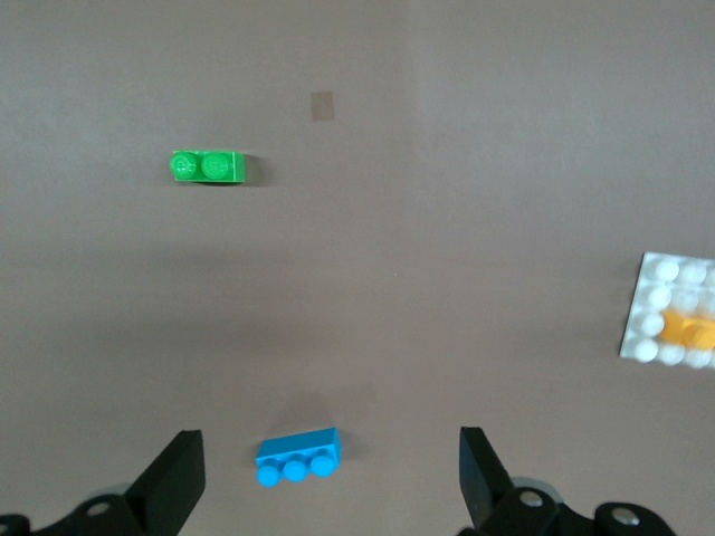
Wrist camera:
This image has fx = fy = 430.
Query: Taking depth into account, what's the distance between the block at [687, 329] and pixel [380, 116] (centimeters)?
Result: 42.8cm
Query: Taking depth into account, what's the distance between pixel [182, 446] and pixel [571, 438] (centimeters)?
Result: 53.8cm
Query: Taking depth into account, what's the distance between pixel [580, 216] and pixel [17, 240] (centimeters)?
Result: 64.1cm
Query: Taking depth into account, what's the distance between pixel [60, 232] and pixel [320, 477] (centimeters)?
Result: 42.8cm
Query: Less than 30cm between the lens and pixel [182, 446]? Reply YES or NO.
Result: YES
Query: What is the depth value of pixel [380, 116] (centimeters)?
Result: 46.5cm
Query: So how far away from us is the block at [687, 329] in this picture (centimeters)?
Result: 49.6cm
